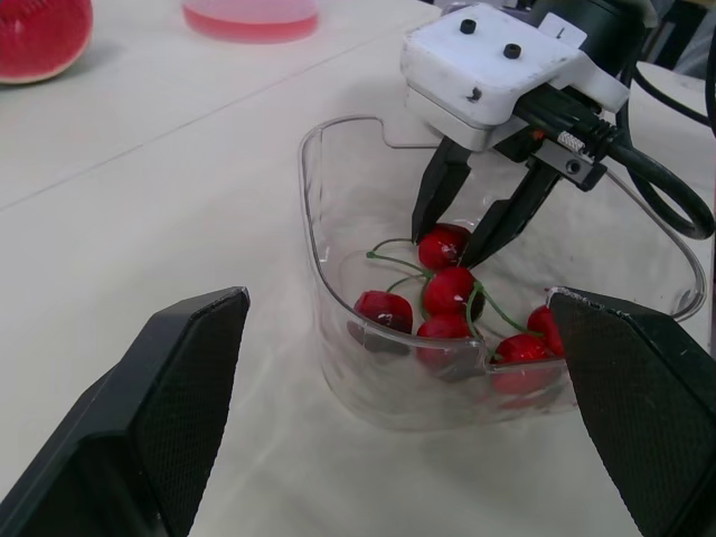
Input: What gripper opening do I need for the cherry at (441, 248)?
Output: 0.9 inches
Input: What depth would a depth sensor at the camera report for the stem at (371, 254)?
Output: 9.7 inches
